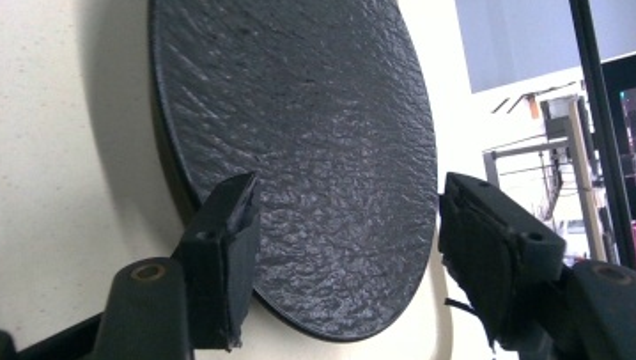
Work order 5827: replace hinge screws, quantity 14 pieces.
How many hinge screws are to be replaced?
The work order calls for 14 pieces.
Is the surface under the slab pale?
Yes, it is a pale, off-white surface.
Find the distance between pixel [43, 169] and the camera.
Pixel [43, 169] sits about 0.099 meters away.
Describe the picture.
A gripper with two black fingers is open over a dark, textured, rounded slab on a pale surface, with a cluttered room in the background.
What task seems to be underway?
Possibly reaching for a black slab
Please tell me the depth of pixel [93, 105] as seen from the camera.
That's 0.111 meters.
